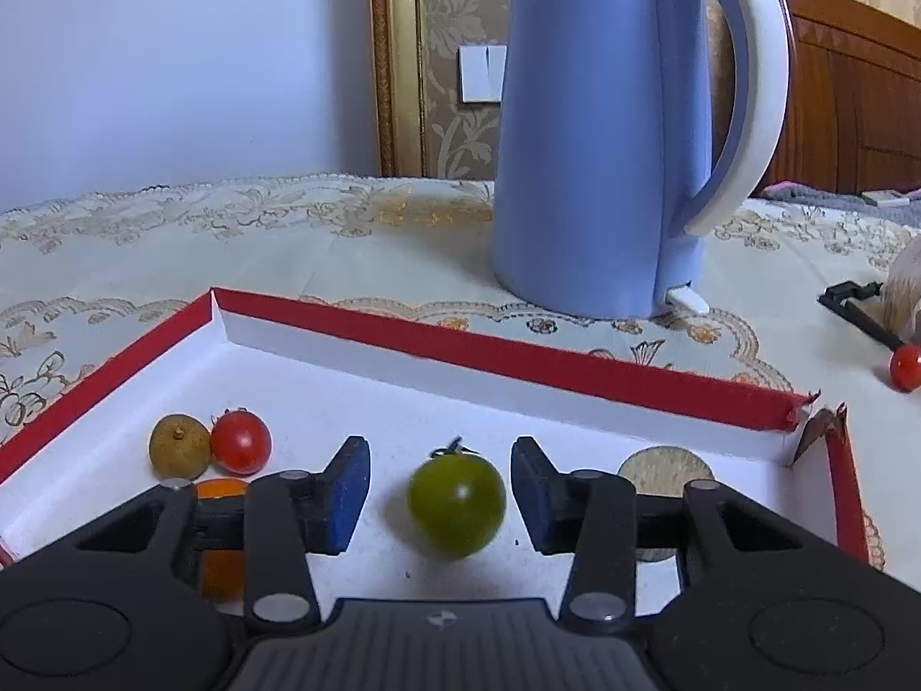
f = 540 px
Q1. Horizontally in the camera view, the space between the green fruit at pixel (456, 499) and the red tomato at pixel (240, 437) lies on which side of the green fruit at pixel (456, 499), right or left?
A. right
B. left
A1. B

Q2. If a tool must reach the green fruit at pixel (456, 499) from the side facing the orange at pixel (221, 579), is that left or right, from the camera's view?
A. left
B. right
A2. A

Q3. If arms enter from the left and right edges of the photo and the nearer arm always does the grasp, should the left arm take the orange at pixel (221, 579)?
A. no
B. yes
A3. B

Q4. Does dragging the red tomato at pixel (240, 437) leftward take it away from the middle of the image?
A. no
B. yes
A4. B

